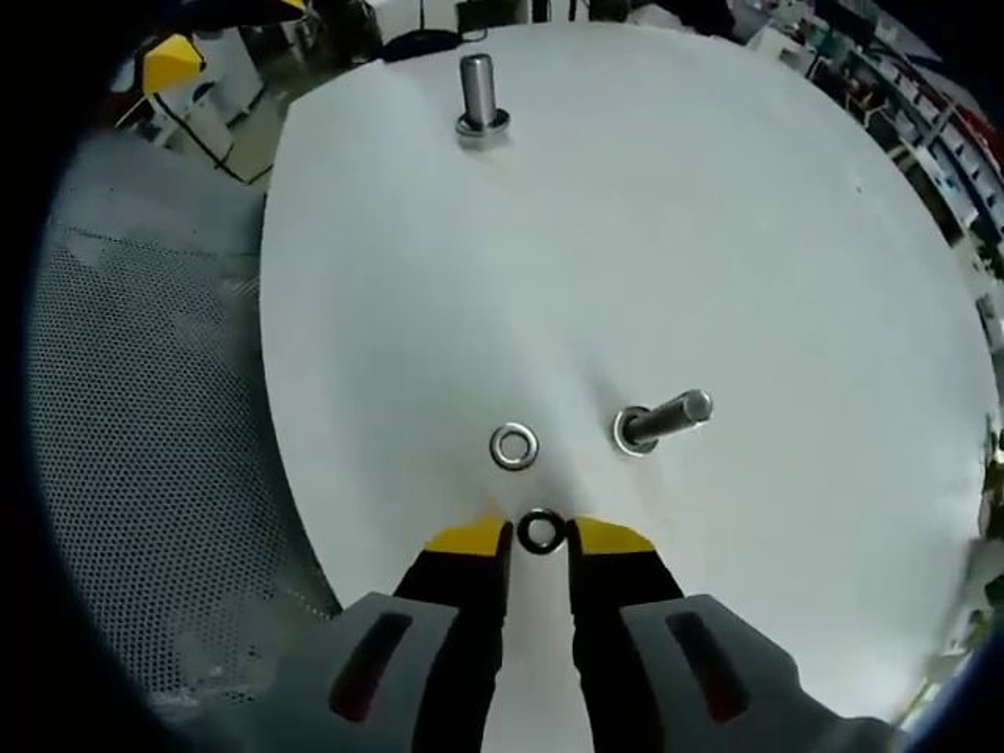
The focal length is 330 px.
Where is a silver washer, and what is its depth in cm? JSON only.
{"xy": [515, 446], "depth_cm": 13.2}
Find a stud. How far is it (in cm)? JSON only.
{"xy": [479, 98], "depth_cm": 14.9}
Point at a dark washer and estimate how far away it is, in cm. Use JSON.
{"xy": [540, 532], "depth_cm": 12.2}
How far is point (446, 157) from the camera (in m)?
0.183
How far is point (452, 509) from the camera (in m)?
0.126
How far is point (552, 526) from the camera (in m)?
0.123
